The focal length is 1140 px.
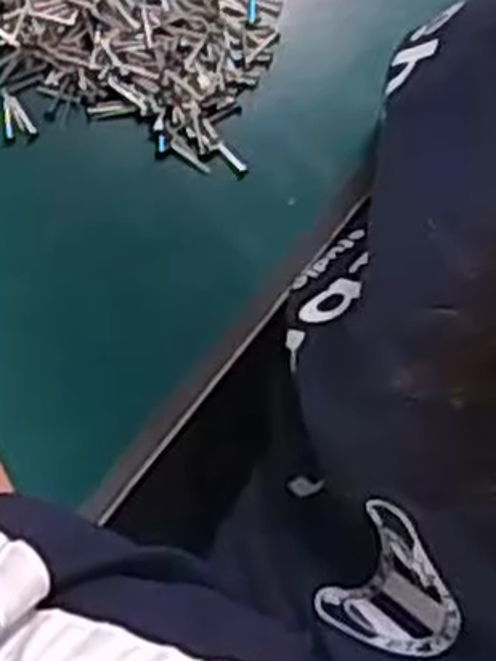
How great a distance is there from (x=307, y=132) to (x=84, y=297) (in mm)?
109

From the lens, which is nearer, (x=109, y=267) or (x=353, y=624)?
(x=353, y=624)

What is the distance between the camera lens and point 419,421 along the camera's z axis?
272 millimetres

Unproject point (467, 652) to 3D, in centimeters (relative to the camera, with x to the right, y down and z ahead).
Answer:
(4.3, 6.3, 24.1)

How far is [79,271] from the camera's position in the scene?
43.8cm

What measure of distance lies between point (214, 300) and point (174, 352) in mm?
25

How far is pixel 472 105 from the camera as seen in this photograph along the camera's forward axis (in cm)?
33.7

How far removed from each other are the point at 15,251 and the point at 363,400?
193mm

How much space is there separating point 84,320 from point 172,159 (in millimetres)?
72

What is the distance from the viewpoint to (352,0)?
0.45m

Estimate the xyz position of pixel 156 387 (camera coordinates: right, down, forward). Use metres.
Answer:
(-0.035, 0.021, 0.437)

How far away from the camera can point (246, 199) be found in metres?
0.45

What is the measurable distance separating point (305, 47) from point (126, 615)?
0.816 ft

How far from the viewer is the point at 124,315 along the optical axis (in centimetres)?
43.9

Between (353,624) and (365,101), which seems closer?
(353,624)

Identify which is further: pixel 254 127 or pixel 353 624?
pixel 254 127

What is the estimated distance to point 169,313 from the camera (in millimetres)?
441

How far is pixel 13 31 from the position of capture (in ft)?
1.45

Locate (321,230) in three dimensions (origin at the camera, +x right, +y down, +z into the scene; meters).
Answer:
(0.029, -0.039, 0.446)

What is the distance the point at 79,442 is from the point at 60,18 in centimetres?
16.7

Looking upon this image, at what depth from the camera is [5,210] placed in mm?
434
